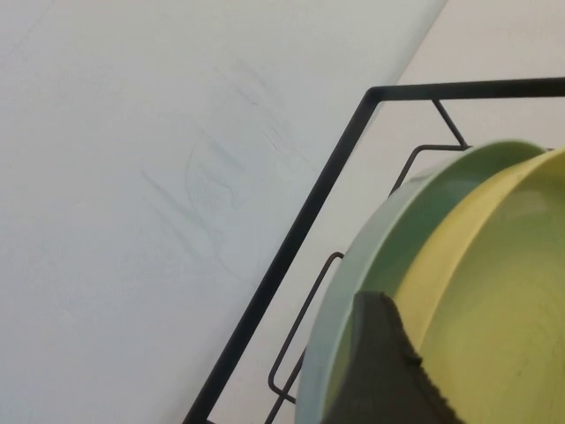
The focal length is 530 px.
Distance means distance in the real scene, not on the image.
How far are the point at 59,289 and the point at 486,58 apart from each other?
1.285ft

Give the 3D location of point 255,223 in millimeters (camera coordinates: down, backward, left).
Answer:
(3, -448, 18)

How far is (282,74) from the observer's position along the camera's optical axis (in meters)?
0.44

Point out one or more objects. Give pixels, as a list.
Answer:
- yellow plate (503, 291)
- mint plate (353, 273)

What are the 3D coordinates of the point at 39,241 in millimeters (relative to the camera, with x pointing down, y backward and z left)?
(15, -366, 161)

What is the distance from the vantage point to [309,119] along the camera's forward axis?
1.503 feet

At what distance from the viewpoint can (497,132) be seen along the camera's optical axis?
1.364ft

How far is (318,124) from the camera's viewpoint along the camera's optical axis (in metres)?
0.46

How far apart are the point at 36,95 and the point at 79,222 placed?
88 millimetres

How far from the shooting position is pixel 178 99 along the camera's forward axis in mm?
401

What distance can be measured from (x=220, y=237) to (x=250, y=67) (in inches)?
5.42

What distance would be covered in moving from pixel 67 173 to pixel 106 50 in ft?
0.29

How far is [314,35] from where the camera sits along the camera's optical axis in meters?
0.45

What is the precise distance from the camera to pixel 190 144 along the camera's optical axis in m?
0.41

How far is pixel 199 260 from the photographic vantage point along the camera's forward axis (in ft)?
1.40
